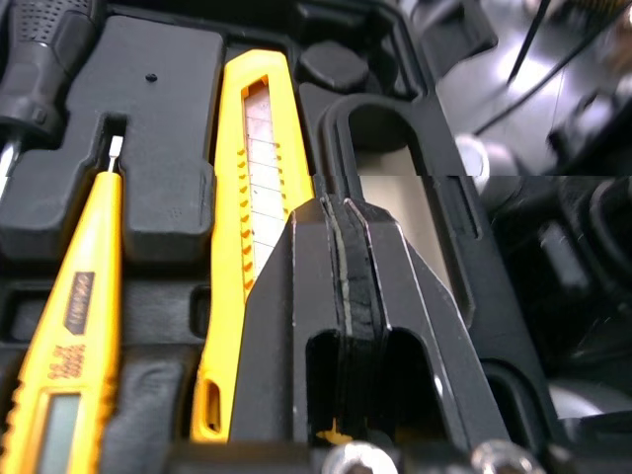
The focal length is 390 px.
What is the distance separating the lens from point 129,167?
110mm

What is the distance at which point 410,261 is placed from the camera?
66 mm

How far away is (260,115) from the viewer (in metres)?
0.136

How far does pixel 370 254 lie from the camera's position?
67 millimetres

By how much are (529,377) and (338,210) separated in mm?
70

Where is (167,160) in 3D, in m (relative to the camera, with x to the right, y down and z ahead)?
(-0.045, -0.022, 0.115)

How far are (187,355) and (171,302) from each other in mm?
16

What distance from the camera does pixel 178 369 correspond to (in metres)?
0.083

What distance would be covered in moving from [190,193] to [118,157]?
2.8cm

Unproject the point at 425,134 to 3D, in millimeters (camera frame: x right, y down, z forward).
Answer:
(41, -39, 148)

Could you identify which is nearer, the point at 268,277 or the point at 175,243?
the point at 268,277

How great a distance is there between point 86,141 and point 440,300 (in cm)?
11.1

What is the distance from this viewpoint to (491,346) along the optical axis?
4.14 inches

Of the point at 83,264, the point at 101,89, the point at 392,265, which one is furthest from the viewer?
the point at 101,89

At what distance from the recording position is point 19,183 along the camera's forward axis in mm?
102

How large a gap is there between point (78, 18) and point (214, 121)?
7.3cm

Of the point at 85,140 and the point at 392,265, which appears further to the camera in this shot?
the point at 85,140

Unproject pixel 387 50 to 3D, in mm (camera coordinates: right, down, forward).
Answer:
(34, -89, 186)

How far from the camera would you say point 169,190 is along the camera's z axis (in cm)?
10.9

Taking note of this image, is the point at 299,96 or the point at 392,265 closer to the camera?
the point at 392,265

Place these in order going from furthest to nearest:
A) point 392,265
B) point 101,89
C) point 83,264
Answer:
point 101,89, point 83,264, point 392,265

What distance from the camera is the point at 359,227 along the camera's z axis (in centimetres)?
7.3
